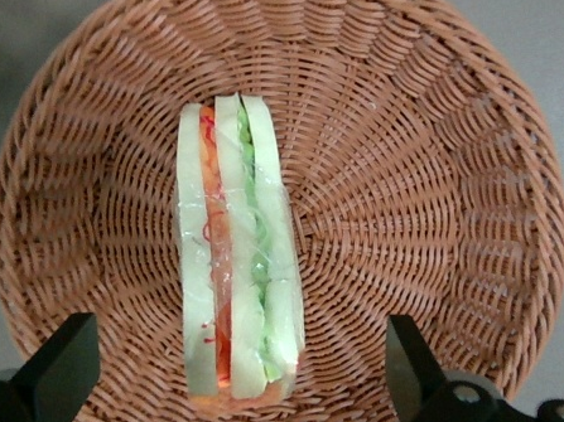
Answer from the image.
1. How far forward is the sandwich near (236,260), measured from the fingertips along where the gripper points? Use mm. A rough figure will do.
~46 mm
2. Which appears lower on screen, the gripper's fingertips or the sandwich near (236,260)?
the gripper's fingertips
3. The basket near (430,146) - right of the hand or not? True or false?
true
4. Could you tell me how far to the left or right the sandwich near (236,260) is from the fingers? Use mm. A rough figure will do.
left 7 mm
